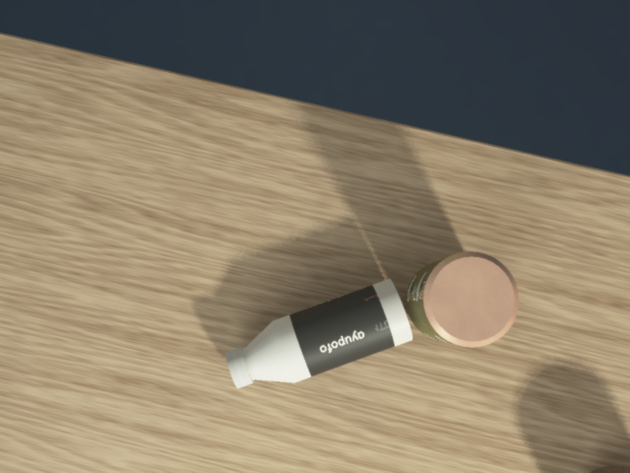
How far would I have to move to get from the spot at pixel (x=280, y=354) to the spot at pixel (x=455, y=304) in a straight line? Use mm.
147
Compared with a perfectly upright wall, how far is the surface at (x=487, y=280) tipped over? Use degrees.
90
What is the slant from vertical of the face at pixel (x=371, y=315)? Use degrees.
81
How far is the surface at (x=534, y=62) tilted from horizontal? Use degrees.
0
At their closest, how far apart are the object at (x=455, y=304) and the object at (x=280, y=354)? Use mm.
6
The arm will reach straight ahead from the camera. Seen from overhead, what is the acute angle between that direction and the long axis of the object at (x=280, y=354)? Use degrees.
71
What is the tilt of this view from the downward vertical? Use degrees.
5
